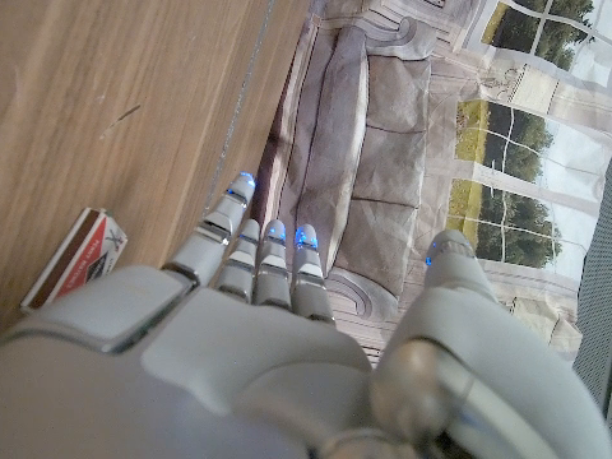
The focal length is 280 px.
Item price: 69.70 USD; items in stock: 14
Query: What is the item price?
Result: The item price is 69.70 USD.
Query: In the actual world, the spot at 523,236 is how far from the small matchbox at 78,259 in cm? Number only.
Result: 74.9
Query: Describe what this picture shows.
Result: A pale robotic hand with small blue lights on its fingers reaches over a wooden surface, where a matchbox lies on the left and a creased printed sheet showing a sofa and windows lies on the right.
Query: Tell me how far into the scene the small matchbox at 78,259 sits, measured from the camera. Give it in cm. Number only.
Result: 14.7
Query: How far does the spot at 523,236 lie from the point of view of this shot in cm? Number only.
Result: 61.3
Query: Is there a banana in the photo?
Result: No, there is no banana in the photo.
